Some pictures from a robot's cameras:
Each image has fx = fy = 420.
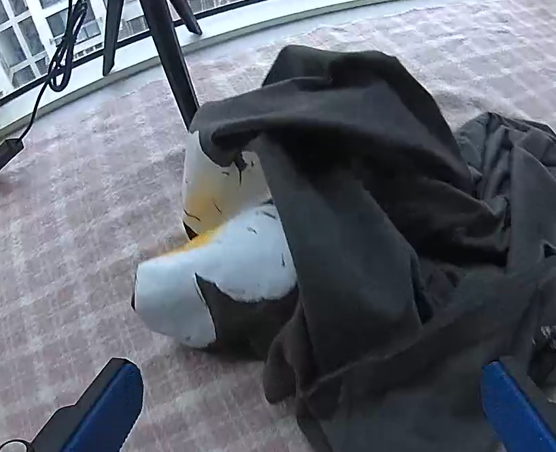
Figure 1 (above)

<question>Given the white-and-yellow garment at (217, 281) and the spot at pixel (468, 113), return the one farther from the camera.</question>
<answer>The spot at pixel (468, 113)</answer>
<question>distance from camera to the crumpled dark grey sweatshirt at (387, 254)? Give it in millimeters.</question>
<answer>Roughly 196 millimeters</answer>
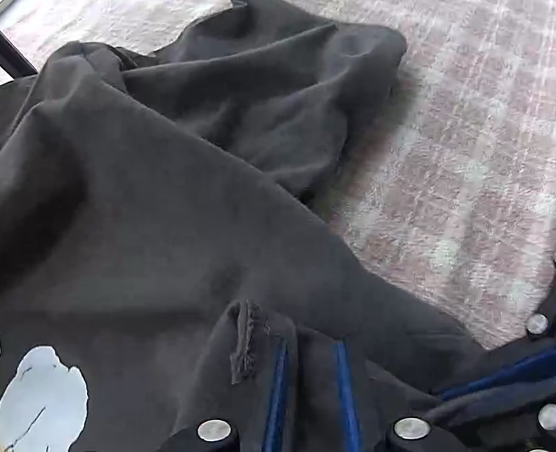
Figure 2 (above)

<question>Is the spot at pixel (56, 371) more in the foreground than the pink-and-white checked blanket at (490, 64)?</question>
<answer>Yes</answer>
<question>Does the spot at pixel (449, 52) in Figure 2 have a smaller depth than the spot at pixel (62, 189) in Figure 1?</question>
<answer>Yes</answer>
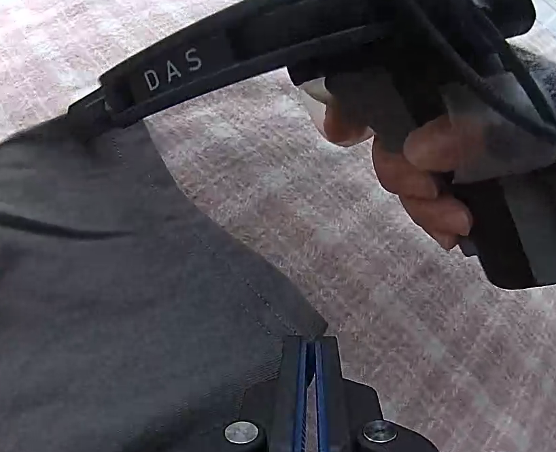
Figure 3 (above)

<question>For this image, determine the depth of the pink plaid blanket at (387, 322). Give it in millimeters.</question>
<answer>Roughly 220 millimeters</answer>
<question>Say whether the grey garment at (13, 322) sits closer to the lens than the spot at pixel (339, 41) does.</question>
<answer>No</answer>
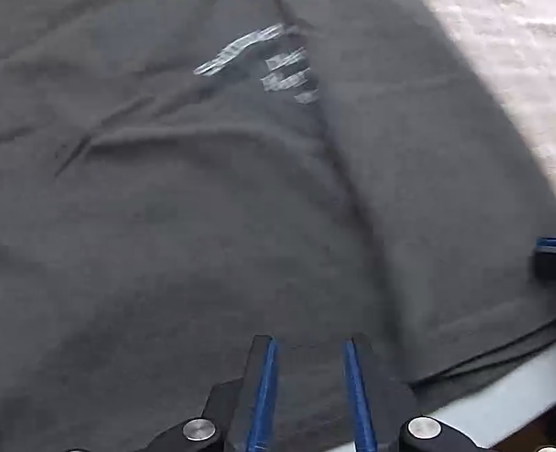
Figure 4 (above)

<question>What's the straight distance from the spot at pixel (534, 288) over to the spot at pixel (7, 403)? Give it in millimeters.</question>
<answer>Roughly 275 millimeters</answer>
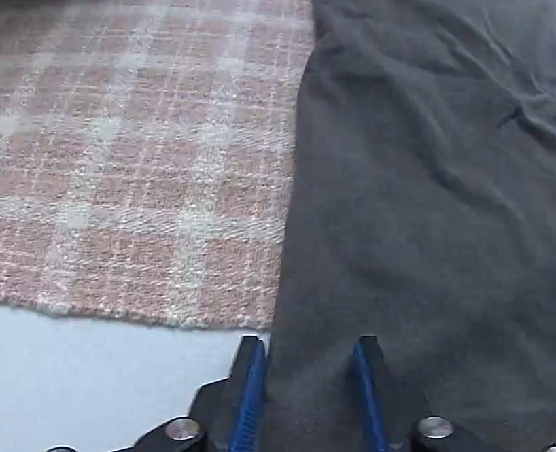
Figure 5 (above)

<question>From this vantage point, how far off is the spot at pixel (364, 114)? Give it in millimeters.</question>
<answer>Roughly 173 millimeters</answer>
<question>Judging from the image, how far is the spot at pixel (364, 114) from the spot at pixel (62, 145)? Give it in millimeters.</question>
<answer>Roughly 128 millimeters</answer>
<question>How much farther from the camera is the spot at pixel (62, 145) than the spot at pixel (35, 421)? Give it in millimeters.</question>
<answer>Roughly 45 millimeters</answer>
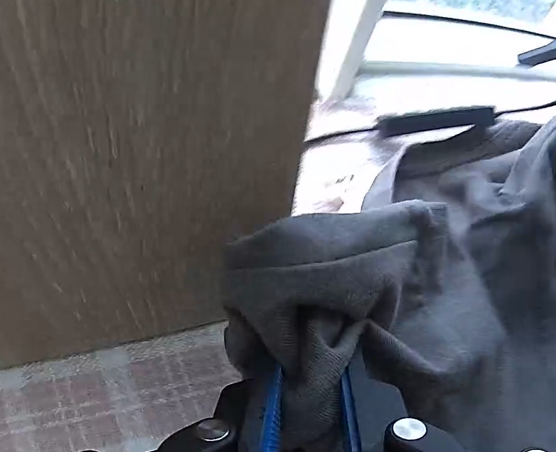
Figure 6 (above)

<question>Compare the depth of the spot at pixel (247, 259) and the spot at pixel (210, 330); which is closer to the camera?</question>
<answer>The spot at pixel (247, 259)</answer>
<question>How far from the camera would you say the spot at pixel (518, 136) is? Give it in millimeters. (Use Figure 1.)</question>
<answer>Roughly 303 millimeters</answer>
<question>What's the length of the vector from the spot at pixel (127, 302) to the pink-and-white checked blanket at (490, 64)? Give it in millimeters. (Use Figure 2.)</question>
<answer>Roughly 189 millimeters</answer>
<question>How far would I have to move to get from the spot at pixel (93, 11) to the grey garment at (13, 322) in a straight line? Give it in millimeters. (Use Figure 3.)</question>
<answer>Roughly 241 millimeters</answer>
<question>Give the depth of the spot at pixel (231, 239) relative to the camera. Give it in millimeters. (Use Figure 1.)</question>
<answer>Roughly 217 millimeters</answer>
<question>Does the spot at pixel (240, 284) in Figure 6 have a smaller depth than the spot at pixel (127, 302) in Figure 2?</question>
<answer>Yes</answer>
